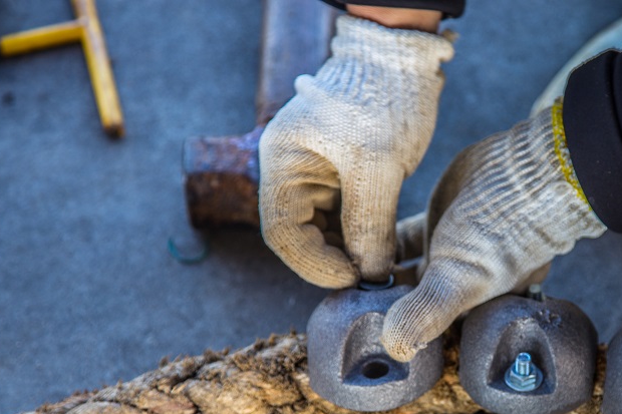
<question>How far does the white knit glove at (349, 152) lie from the point of view of this shot?</question>
<answer>The photo places the white knit glove at (349, 152) at a depth of 33.9 inches.</answer>
<question>Edge to edge, how wide is the white knit glove at (349, 152)?</question>
<answer>The physical width of the white knit glove at (349, 152) comes out to 3.4 inches.</answer>
<question>Compute the depth of the metal rope clamp at (369, 375) in camera coordinates.</question>
<answer>The metal rope clamp at (369, 375) is at a depth of 33.6 inches.</answer>
